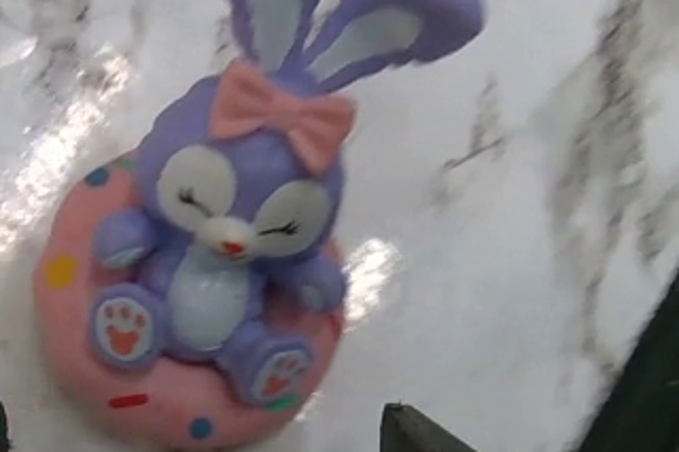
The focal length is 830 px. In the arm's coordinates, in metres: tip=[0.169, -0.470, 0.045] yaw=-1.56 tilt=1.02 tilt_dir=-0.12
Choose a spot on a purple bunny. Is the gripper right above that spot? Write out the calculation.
Purple bunny: at (236, 162)
Where the gripper would land: (182, 427)
Error right in the picture ≈ 0.003 m
Error up in the picture ≈ 0.042 m
Picture right, in the arm's axes = (cos(yaw), sin(yaw)) = (cos(-1.56), sin(-1.56)) = (0.011, -1.000)
Picture up, in the arm's axes = (-sin(yaw), cos(yaw)) = (1.000, 0.011)
Move = error right × picture right + error up × picture up = 0.003 × (0.011, -1.000) + 0.042 × (1.000, 0.011) = (0.042, -0.003) m
Target = tip + move = (0.169, -0.470) + (0.042, -0.003) = (0.211, -0.473) m
Distance to move = √(0.042² + (-0.003)²) = 0.042 m
Lined up (within 0.02 m)? 0.042 ≥ 0.02, so no
